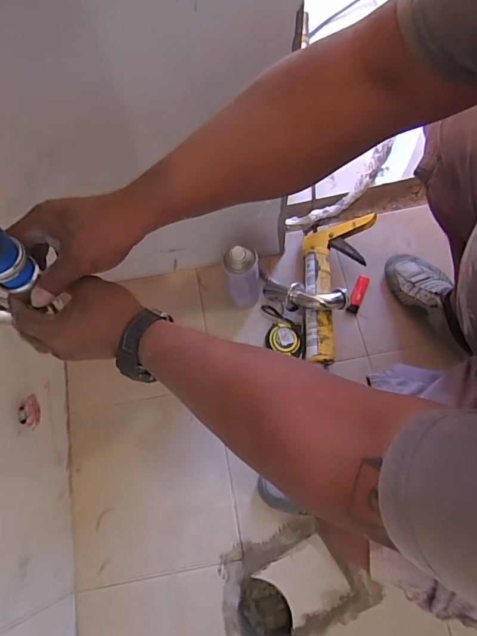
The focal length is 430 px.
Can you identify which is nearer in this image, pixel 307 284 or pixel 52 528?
pixel 52 528

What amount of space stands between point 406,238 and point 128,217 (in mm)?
740

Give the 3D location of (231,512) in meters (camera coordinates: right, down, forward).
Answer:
(-0.013, 0.351, 0.774)

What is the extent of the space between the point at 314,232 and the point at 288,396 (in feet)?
2.163

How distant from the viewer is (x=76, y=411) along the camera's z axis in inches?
32.70

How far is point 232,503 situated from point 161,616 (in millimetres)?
209

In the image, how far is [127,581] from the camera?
2.403 ft

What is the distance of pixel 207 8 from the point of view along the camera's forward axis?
1.427 ft

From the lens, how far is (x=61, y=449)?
0.742 m

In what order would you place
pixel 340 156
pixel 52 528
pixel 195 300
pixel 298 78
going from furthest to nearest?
1. pixel 195 300
2. pixel 52 528
3. pixel 340 156
4. pixel 298 78

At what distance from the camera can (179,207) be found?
1.297 ft

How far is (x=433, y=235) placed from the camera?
0.939m

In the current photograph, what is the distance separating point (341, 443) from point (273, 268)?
0.691 m

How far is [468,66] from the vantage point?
286mm

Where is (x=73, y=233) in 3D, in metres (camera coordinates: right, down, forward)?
(-0.148, -0.076, 0.384)

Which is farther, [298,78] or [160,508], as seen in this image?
[160,508]

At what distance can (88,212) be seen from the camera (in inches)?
14.96

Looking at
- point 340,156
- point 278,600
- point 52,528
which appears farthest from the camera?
point 278,600

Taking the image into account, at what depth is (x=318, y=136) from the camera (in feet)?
1.176

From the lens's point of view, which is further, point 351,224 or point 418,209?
point 418,209

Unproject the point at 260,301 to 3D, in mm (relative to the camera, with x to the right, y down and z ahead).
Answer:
(45, -34, 892)

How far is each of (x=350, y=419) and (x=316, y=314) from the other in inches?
21.74

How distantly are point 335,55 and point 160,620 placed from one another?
83.2 centimetres
